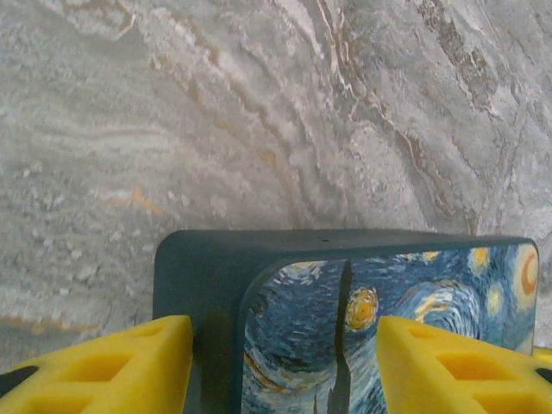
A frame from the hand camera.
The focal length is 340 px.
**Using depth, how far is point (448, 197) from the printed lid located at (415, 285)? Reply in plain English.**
Looks like 175 millimeters.

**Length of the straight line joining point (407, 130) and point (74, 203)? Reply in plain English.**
Straight line: 197 millimeters.

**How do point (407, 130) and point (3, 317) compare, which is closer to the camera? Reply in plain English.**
point (3, 317)

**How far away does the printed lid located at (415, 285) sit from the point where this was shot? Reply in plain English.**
Around 109 millimeters.

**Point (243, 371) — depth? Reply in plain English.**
I'd say 76 millimeters.

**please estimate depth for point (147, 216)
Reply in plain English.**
133 millimeters from the camera.

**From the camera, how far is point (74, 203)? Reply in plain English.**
Around 119 millimeters.

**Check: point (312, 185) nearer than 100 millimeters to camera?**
no

